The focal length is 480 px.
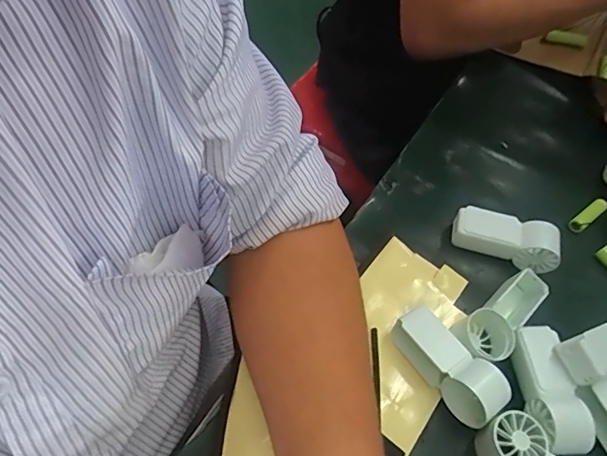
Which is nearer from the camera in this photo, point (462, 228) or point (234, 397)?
point (234, 397)

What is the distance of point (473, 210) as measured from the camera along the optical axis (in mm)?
435

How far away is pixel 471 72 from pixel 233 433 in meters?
0.518

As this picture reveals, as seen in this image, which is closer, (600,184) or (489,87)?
(600,184)

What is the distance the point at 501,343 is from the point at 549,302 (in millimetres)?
122

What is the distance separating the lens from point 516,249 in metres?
0.421

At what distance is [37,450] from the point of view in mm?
224

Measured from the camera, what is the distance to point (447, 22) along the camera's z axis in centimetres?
49.9

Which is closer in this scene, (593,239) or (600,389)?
(600,389)

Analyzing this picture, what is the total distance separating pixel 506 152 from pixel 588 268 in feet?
0.489

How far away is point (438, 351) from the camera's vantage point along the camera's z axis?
353 mm

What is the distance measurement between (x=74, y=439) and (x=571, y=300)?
17.06 inches

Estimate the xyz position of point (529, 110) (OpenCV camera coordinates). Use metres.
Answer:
(0.278, -0.145, 0.585)

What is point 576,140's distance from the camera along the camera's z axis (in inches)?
21.66

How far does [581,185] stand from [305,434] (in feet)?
1.365

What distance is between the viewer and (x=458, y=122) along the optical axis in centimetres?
54.3

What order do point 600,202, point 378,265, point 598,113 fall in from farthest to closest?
point 598,113 → point 600,202 → point 378,265

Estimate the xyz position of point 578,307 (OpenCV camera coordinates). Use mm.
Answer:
(265, 76, 456)

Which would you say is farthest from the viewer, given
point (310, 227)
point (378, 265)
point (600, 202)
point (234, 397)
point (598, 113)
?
point (598, 113)

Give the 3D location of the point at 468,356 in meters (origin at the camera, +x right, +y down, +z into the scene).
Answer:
(0.122, 0.095, 0.353)

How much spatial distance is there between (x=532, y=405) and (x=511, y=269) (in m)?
0.127

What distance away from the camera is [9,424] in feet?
0.707

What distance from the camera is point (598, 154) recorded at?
20.62 inches
